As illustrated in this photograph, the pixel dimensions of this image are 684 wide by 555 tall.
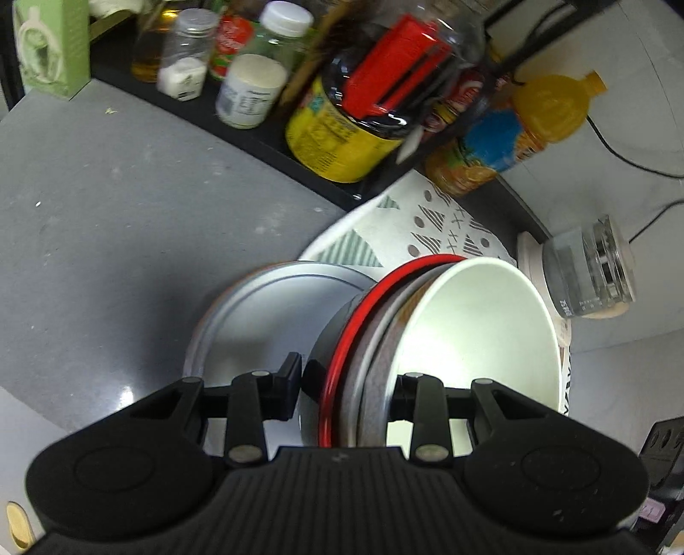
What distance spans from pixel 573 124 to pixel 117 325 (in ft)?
1.592

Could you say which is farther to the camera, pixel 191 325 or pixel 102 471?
pixel 191 325

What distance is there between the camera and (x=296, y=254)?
287mm

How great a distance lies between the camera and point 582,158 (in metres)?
0.355

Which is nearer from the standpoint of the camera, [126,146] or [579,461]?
[579,461]

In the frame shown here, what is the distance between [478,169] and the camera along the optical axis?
36.0cm

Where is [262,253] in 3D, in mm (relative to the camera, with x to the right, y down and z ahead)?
(-66, -27, 271)

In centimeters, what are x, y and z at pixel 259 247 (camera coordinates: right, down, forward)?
(-6.8, -3.2, 27.0)

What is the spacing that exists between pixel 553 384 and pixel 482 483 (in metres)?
0.154

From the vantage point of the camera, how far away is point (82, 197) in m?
0.196

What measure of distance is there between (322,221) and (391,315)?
0.208 metres

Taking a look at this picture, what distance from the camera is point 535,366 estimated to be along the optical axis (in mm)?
169

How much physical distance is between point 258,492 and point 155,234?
0.236 metres

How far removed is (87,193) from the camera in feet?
0.654

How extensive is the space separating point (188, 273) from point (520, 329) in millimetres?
242

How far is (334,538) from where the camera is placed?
0.125ft

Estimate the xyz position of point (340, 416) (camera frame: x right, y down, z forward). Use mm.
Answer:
(1, 47, 107)

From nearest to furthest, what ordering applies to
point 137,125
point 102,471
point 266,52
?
1. point 102,471
2. point 266,52
3. point 137,125

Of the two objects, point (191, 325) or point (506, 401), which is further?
point (191, 325)

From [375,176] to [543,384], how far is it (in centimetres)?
23.0

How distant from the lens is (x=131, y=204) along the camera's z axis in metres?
0.219

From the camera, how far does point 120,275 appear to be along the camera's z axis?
20.5 centimetres

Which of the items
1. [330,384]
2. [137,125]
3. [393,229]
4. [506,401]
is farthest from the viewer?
[393,229]
